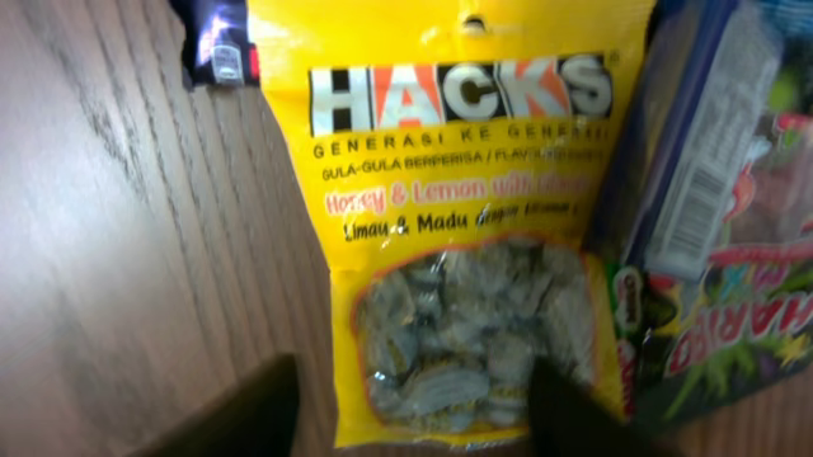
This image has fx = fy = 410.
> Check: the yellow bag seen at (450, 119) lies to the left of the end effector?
Nope.
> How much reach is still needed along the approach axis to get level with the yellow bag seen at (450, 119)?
1.7 inches.
